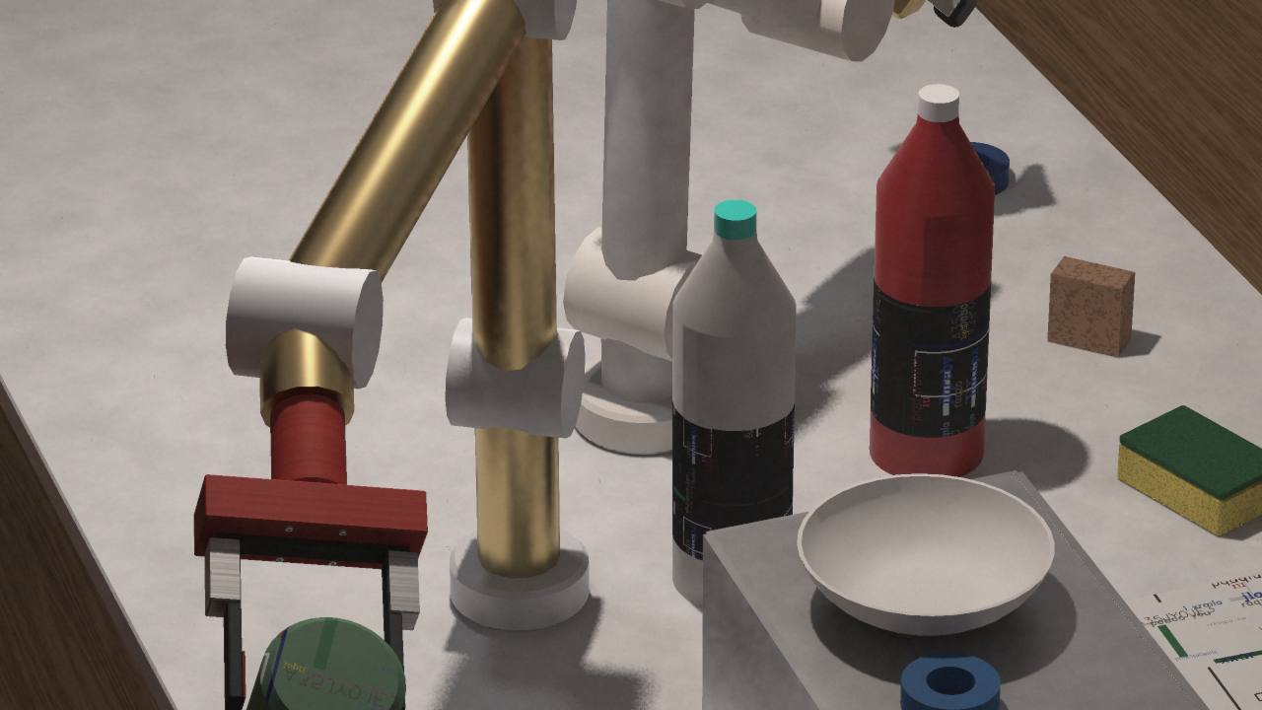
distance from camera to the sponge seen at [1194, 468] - 3.53 m.
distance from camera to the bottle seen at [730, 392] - 3.35 m.
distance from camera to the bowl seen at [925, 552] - 3.21 m.
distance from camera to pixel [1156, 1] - 5.66 m.
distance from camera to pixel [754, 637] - 3.17 m.
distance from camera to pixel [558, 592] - 3.41 m.
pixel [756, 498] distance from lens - 3.40 m.
